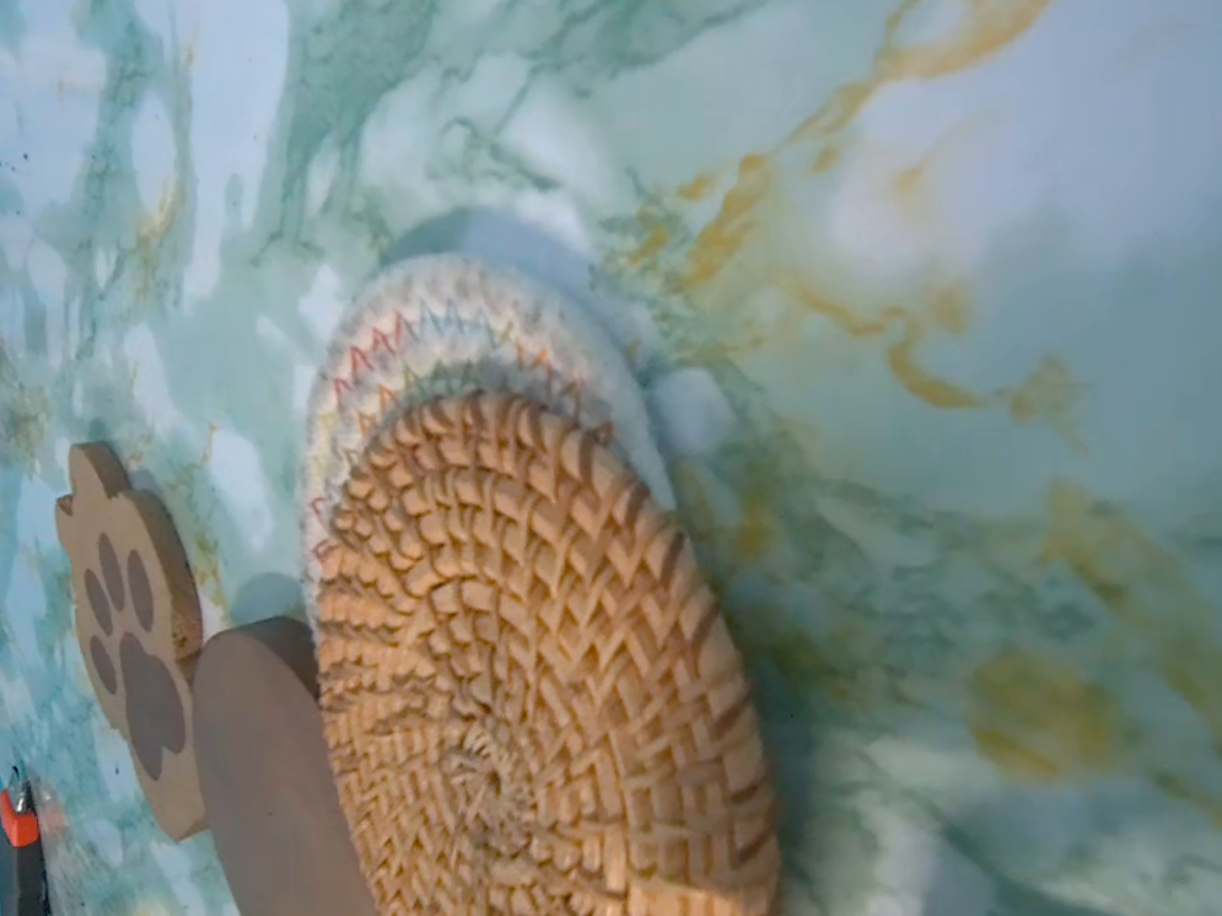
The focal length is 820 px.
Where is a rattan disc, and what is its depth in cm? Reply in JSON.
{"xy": [540, 720], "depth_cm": 11.9}
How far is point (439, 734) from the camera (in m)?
0.14
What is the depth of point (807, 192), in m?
0.09
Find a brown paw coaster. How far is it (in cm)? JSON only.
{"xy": [130, 577], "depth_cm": 25.3}
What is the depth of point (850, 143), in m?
0.09
